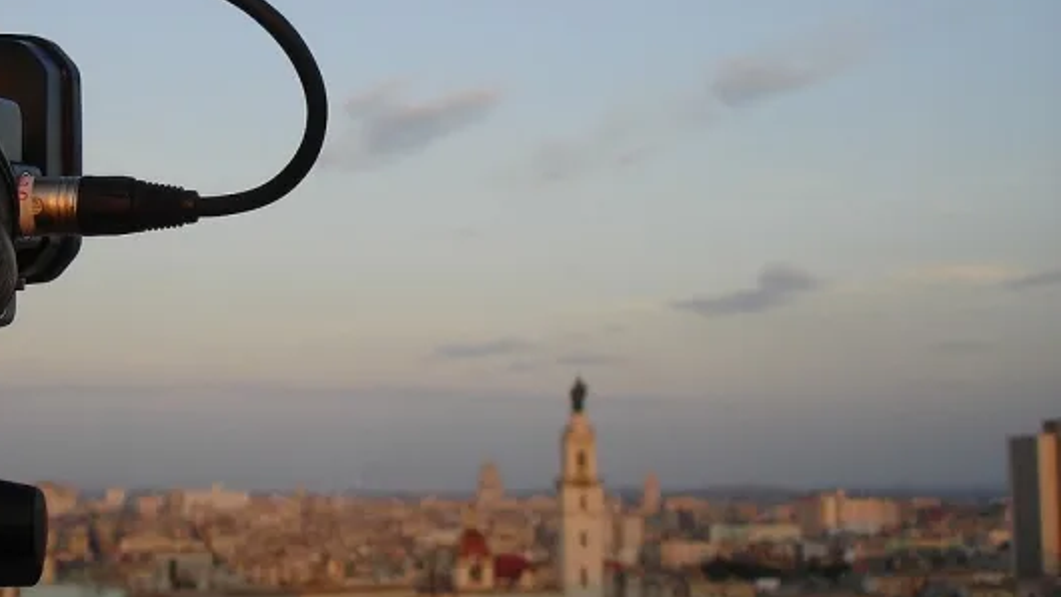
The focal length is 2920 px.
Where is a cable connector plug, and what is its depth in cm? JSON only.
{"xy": [99, 205], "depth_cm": 109.0}
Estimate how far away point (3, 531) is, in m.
1.05
